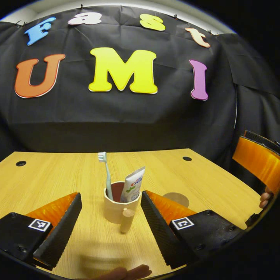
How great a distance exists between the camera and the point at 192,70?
1.983 ft

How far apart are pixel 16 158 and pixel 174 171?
0.701 m

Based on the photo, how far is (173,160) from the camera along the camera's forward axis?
56.4 centimetres

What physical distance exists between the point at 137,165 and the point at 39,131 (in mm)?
483

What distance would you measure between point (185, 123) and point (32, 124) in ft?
2.612

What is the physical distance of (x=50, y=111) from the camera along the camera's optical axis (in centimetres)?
43.7

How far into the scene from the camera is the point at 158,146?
668 millimetres

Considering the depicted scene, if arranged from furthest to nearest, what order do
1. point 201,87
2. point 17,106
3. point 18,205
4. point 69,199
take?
point 201,87 > point 17,106 > point 18,205 > point 69,199

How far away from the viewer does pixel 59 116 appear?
45.7cm

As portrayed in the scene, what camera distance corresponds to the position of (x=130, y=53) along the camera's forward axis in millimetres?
493

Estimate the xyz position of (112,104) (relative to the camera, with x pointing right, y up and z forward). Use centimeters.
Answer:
(-11.9, 18.1, 52.8)

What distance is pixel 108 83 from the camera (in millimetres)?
502

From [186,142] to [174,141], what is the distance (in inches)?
3.65

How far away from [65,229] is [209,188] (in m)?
0.439

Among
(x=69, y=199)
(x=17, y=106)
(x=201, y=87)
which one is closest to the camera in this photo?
(x=69, y=199)

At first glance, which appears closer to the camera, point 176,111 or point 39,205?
point 39,205

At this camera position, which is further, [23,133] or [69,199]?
[23,133]

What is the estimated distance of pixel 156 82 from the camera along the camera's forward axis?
0.566 metres

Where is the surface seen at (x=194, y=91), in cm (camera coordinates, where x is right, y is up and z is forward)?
(33.5, 31.0, 62.5)

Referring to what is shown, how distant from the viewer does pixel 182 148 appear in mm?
732

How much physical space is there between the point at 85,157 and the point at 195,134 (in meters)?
0.638

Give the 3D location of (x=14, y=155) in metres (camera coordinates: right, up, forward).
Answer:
(-0.592, -0.086, 0.366)
